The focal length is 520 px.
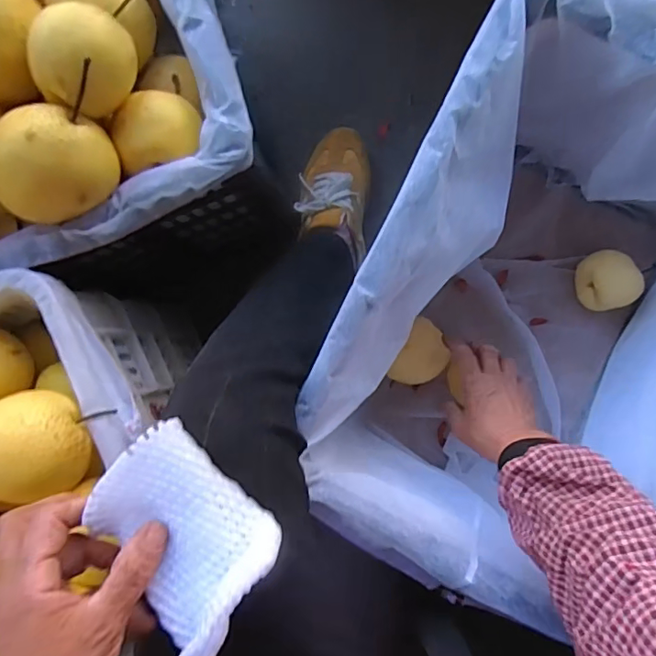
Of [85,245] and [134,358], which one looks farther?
[134,358]

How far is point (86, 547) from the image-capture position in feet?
1.117

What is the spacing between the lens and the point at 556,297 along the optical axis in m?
0.676

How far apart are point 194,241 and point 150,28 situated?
0.230 meters

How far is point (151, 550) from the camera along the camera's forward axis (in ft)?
1.002

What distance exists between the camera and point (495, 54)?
1.397 feet

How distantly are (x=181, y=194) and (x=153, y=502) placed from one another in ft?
0.902

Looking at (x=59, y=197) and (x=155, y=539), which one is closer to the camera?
(x=155, y=539)

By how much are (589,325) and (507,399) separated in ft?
0.783

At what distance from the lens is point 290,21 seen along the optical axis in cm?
75.6

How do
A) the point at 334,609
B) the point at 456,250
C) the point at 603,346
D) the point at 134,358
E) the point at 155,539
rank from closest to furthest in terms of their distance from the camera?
the point at 155,539 → the point at 334,609 → the point at 456,250 → the point at 134,358 → the point at 603,346

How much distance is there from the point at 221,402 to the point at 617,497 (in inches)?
11.50

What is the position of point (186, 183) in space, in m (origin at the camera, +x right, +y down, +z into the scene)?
(-0.118, -0.123, 0.468)

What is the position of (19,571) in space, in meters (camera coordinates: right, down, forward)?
(-0.161, 0.129, 0.290)

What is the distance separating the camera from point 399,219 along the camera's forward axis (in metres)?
0.432

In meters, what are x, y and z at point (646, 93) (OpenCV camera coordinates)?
(0.287, -0.210, 0.451)

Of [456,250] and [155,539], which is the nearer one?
[155,539]

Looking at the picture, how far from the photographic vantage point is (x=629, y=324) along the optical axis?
0.622 metres

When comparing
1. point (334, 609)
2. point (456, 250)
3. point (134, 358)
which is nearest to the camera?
point (334, 609)

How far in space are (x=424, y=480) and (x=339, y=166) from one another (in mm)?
401

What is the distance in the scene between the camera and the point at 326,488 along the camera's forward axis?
1.399 feet

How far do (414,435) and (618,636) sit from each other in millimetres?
392

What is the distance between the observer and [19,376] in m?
0.509
